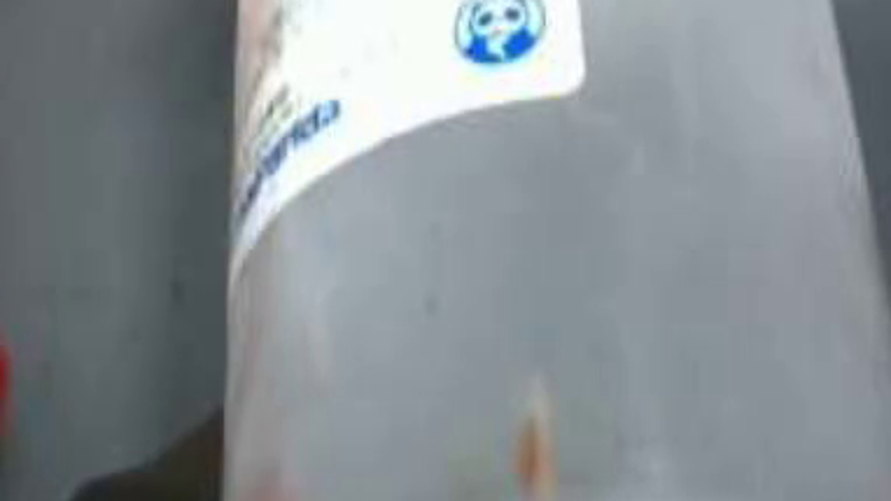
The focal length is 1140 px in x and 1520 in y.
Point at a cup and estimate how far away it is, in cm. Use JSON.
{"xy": [539, 161], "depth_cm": 9.1}
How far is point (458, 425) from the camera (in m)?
0.084
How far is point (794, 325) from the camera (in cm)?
9.0
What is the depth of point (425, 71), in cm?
9.7
